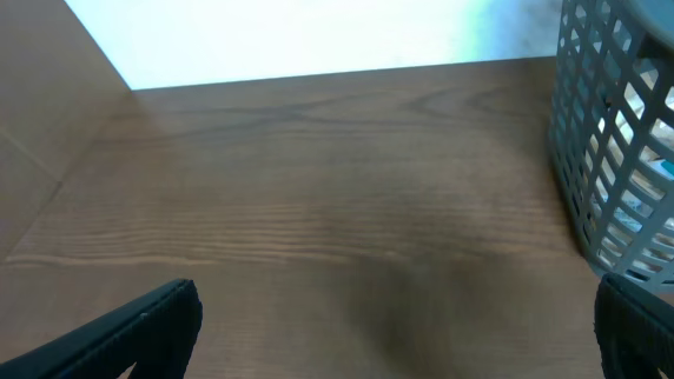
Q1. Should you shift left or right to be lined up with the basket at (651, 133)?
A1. The answer is right.

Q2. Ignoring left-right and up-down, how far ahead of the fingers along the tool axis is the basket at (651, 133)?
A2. It's 13.9 cm.

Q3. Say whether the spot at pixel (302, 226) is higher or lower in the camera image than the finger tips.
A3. The spot at pixel (302, 226) is higher in the camera image.

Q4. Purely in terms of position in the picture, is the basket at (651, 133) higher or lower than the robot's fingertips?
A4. The basket at (651, 133) is higher in the picture.

